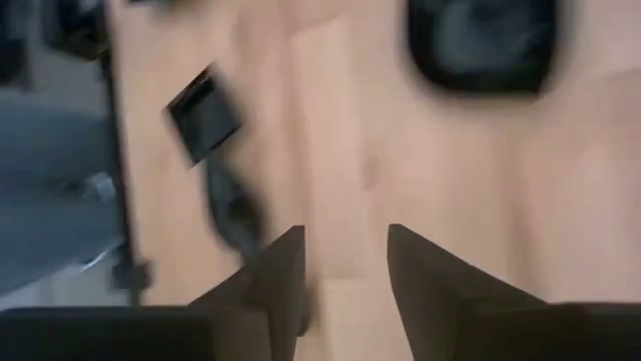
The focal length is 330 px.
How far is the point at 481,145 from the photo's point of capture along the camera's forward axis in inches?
7.95

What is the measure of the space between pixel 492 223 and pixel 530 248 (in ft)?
0.081

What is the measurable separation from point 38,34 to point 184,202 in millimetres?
207

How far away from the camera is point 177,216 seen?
30.0 cm

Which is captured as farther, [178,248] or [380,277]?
[178,248]

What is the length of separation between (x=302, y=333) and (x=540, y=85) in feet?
0.732

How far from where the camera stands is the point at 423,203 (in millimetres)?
216

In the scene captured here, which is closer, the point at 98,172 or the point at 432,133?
the point at 432,133

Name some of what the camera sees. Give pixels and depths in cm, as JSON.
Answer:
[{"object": "mid-table plate", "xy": [481, 41], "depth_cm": 18.2}]

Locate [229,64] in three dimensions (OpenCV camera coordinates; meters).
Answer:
(-0.075, -0.100, 0.276)

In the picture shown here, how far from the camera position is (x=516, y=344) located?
0.049 meters

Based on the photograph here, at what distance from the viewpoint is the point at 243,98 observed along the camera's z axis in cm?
27.1

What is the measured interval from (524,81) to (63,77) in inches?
15.63

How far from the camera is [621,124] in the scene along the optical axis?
175mm

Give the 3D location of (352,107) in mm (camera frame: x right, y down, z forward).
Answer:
(24, -54, 234)

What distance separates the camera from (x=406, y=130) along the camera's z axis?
0.721ft

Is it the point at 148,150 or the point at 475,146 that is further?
the point at 148,150

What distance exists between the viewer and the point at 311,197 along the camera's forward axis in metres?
0.247
